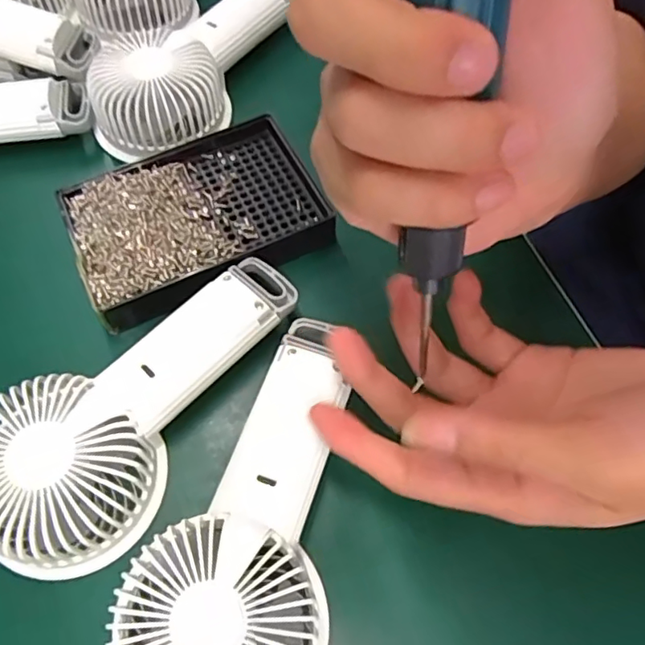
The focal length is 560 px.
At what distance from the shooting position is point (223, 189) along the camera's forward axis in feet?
1.08

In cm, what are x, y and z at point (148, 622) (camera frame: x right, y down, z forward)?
(-6.6, 11.2, 19.9)

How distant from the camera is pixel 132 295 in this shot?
0.937ft

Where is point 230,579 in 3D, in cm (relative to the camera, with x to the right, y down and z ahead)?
(-3.6, 9.9, 20.7)

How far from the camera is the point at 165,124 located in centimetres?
34.1

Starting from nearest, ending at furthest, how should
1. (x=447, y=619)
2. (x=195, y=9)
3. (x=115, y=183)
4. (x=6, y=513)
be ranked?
1. (x=6, y=513)
2. (x=447, y=619)
3. (x=115, y=183)
4. (x=195, y=9)

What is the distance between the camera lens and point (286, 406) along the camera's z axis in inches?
9.93

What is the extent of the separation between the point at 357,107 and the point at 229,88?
26.9cm

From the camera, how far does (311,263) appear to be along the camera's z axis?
0.33 m

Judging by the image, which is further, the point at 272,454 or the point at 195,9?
the point at 195,9

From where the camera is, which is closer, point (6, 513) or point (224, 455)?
point (6, 513)

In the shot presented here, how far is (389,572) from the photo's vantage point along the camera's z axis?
24.9 centimetres

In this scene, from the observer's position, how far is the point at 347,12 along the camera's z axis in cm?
13.4

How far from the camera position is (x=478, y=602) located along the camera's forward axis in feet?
0.82

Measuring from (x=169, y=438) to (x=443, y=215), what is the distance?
7.04 inches

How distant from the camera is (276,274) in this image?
0.29 meters

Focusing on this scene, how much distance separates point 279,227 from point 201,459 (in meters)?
0.14

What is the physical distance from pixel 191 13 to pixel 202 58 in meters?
0.09

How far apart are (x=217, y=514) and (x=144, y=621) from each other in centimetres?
4.7

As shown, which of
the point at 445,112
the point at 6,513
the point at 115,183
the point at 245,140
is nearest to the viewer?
the point at 445,112

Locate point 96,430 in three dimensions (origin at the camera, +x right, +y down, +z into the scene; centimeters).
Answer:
(-9.9, 4.7, 23.3)

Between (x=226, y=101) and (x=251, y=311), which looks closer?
(x=251, y=311)

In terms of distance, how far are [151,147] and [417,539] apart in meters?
0.27
